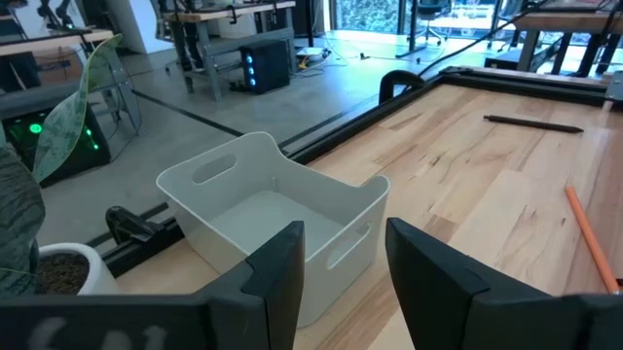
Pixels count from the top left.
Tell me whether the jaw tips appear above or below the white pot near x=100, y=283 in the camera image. Above.
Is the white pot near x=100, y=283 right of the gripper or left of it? Left.
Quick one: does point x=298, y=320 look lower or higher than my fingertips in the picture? Lower.
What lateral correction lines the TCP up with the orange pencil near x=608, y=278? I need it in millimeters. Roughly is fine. Right 240 millimeters.
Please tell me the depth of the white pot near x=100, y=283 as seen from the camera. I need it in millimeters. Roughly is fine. 214 millimeters.
